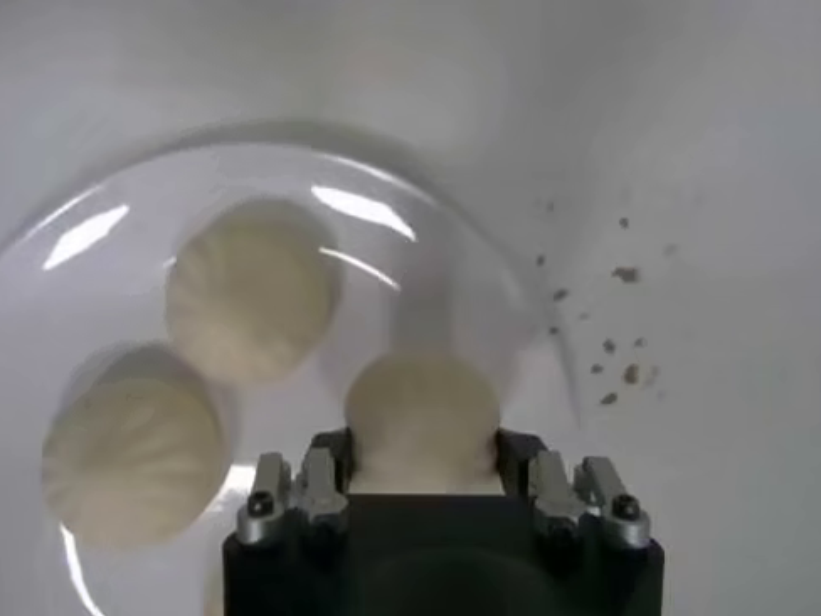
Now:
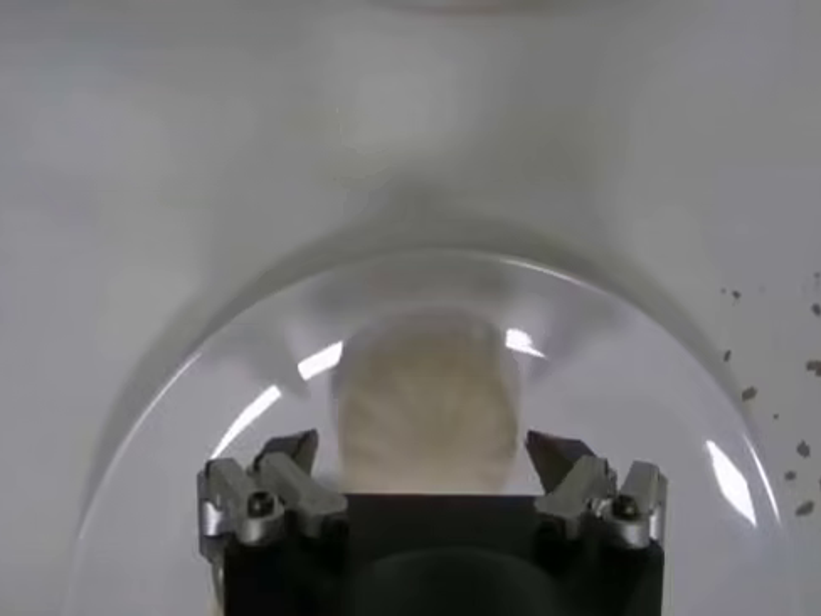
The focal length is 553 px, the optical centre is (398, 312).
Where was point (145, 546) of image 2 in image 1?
[13, 394]
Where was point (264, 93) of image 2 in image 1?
[155, 71]
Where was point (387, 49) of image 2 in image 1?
[253, 51]
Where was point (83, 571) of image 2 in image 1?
out of view
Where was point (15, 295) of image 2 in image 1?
out of view
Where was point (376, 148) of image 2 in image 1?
[234, 122]
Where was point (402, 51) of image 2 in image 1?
[264, 54]
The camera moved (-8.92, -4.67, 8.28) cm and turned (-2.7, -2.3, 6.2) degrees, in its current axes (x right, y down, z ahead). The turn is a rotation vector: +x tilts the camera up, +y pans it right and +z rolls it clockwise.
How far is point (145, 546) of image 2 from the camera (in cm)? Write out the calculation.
In image 1: (13, 394)
Lens distortion: small
Corrected for the turn = (13, 394) rotated by (2.7, 2.3, -6.2) degrees = (57, 404)
Shift in y = 404 - 546 = -142 px
Pixels from centre = 404 - 312 = 92 px
Depth = (focal length · move down - pixels from centre · move ahead) / shift = (553 · (-4.67) - 92 · 8.28) / (-142) = (-2582.51 - 761.76) / (-142) = -3344.27 / (-142) = 23.6 cm
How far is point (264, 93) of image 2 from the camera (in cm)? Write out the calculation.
In image 1: (155, 71)
Lens distortion: small
Corrected for the turn = (155, 71) rotated by (2.7, 2.3, -6.2) degrees = (150, 71)
Shift in x = 150 - 264 = -114 px
Pixels from centre = 150 - 398 = -248 px
Depth = (focal length · move right - pixels from centre · move ahead) / shift = (553 · (-8.92) - (-248) · 8.28) / (-114) = (-4932.76 - (-2053.44)) / (-114) = -2879.32 / (-114) = 25.3 cm
